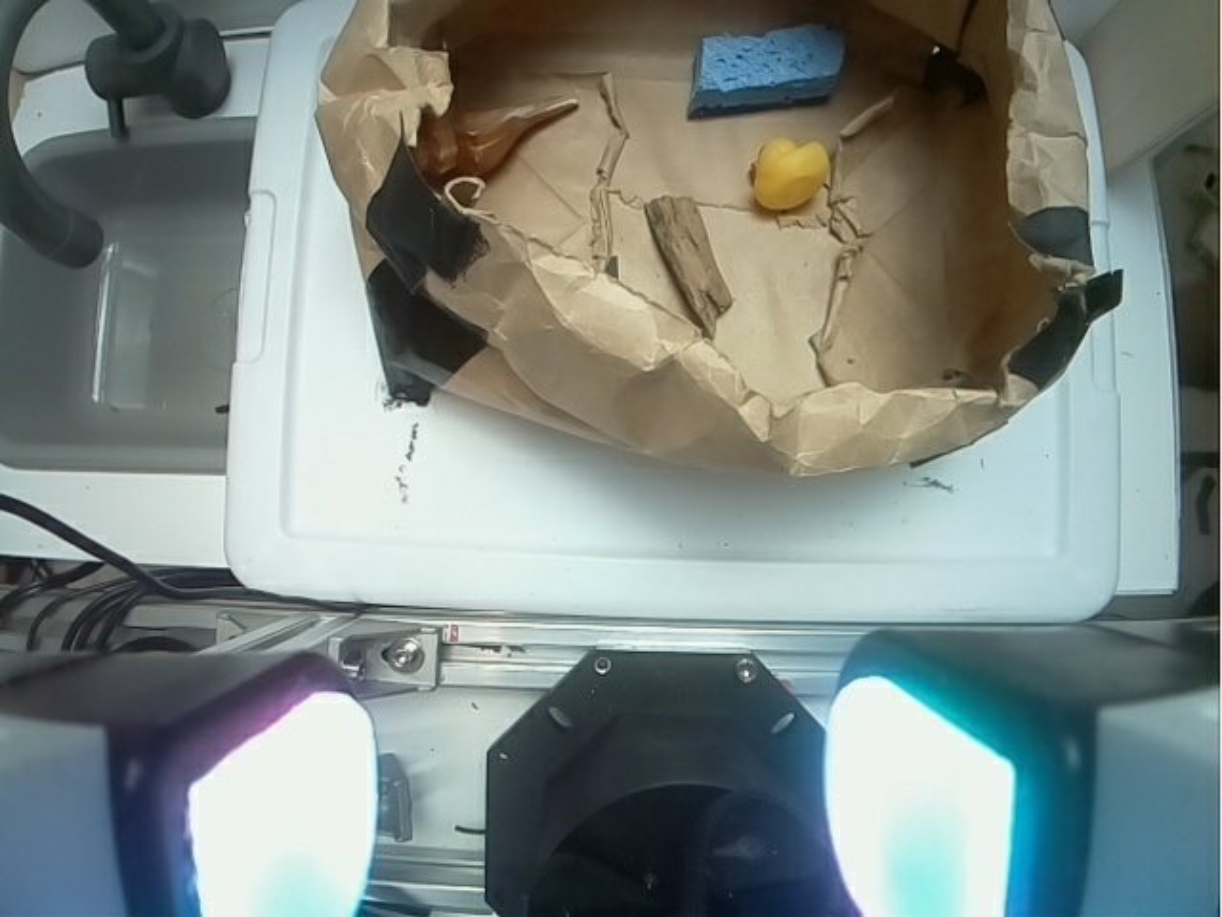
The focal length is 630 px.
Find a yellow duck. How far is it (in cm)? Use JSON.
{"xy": [791, 176], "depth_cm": 26.4}
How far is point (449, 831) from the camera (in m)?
0.28
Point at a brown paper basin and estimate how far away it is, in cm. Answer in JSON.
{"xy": [802, 430], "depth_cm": 16.8}
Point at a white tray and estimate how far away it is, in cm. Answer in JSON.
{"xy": [631, 526], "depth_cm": 27.9}
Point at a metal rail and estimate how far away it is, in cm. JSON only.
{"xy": [442, 648], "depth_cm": 28.1}
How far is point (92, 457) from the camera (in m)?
0.29
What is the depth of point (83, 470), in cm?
29.4
